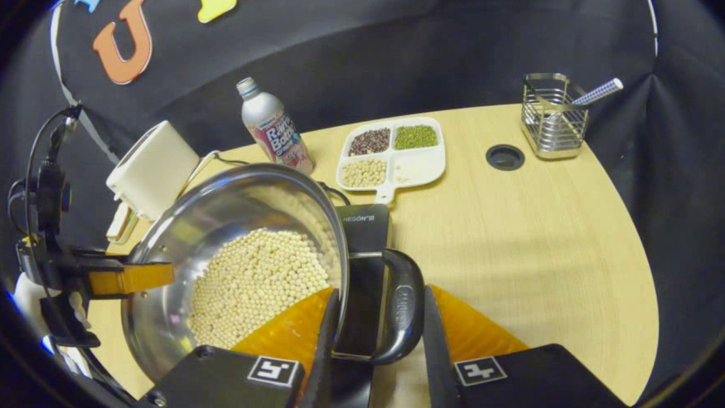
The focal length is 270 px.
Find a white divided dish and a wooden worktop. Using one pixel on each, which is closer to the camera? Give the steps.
White divided dish: at (394, 152), depth ~ 37.8 cm
Wooden worktop: at (548, 259), depth ~ 21.6 cm
Depths: 21.6 < 37.8
Closer: wooden worktop
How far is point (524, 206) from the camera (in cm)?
26.7
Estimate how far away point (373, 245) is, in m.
0.24
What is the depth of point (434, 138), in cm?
38.0
